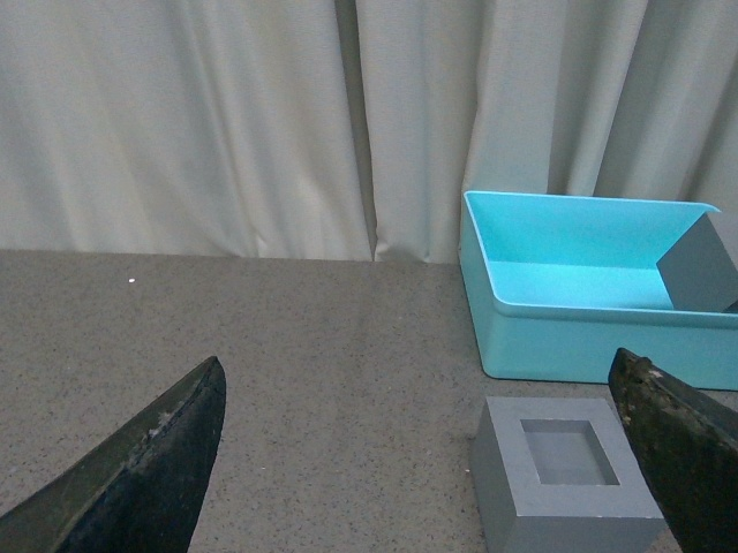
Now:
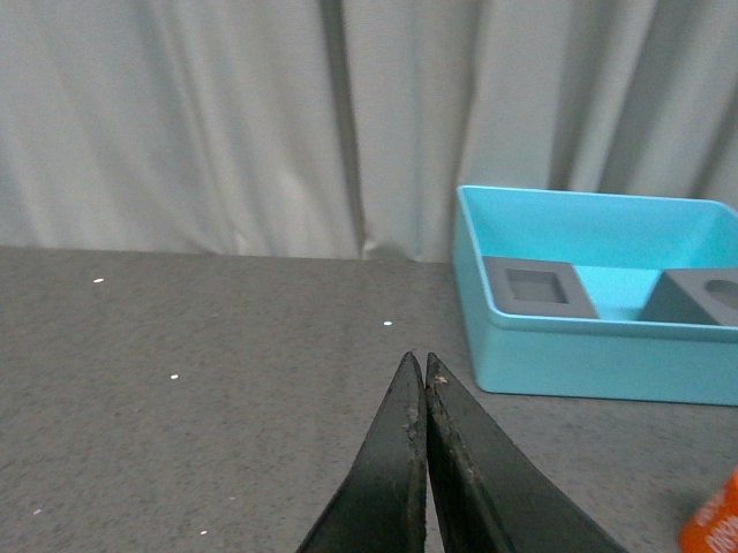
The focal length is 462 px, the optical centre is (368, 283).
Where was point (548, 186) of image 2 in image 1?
[548, 190]
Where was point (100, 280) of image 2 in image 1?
[134, 280]
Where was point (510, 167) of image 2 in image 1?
[512, 173]
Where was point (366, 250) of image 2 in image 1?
[378, 252]
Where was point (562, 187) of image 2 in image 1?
[561, 191]
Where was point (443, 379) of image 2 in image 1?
on the gripper
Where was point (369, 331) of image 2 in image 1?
[383, 324]
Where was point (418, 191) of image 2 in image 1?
[426, 196]
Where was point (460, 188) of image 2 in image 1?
[466, 193]
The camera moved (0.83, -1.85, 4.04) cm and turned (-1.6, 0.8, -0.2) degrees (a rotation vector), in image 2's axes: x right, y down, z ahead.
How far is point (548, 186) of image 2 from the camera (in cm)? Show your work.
Match in image 1: (548, 190)
Lens distortion: small
With the camera's turn undone = (548, 190) rotated by (1.6, -0.8, 0.2) degrees = (542, 178)
Shift in y = 178 - 186 = -8 px, too small to triangulate
Estimated depth: about 56.3 cm
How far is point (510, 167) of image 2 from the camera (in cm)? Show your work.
Match in image 1: (512, 173)
Lens distortion: small
With the camera's turn undone = (512, 173) rotated by (1.6, -0.8, 0.2) degrees = (506, 160)
Shift in y = 160 - 167 = -7 px, too small to triangulate
Estimated depth: about 53.8 cm
